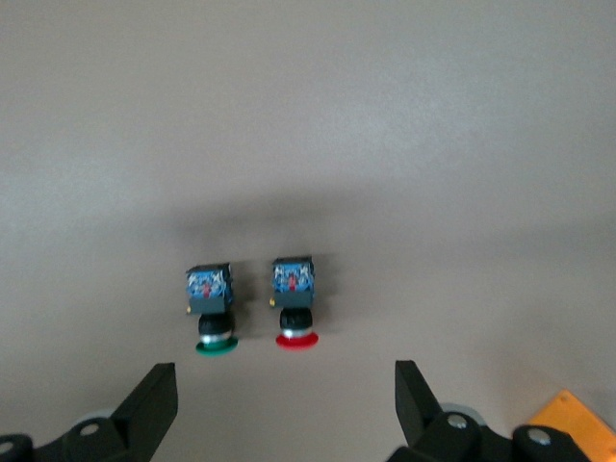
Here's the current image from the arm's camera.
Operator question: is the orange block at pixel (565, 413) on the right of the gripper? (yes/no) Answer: Yes
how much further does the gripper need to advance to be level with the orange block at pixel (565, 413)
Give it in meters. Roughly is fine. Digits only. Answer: 0.15
